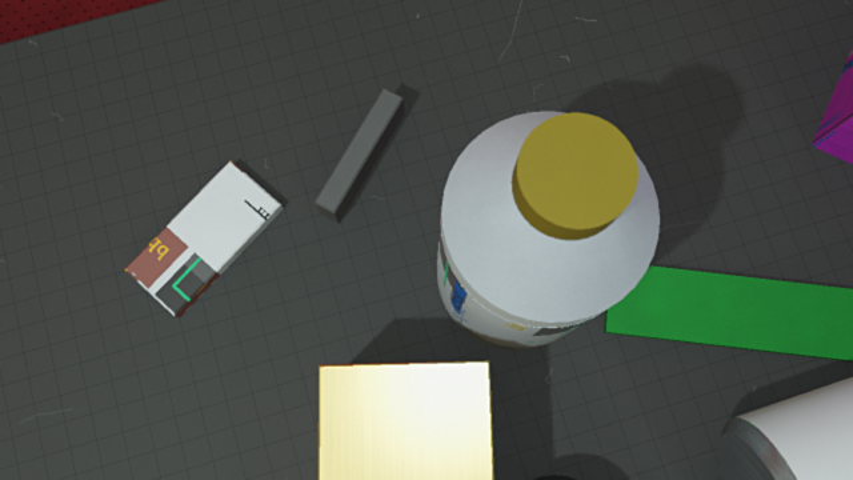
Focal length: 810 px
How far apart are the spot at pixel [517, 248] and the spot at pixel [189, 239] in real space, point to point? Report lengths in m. 0.167
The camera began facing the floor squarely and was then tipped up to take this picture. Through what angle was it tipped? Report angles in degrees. 12
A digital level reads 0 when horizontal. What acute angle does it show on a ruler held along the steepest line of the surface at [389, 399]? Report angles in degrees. 0
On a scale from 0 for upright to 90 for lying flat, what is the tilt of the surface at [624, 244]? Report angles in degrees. 35
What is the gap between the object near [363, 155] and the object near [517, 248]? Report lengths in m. 0.042
